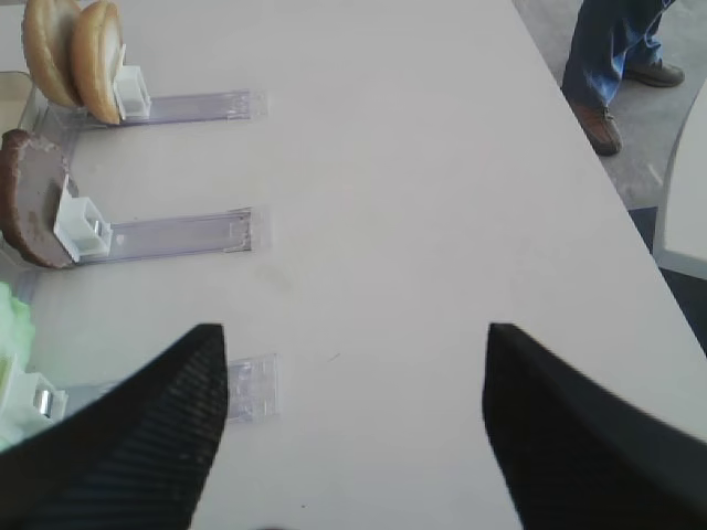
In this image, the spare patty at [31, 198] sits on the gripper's left.
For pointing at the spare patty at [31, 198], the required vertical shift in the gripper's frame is down.
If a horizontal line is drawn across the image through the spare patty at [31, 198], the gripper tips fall below it.
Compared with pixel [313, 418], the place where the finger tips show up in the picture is higher.
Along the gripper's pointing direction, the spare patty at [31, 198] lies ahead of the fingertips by 216 millimetres.
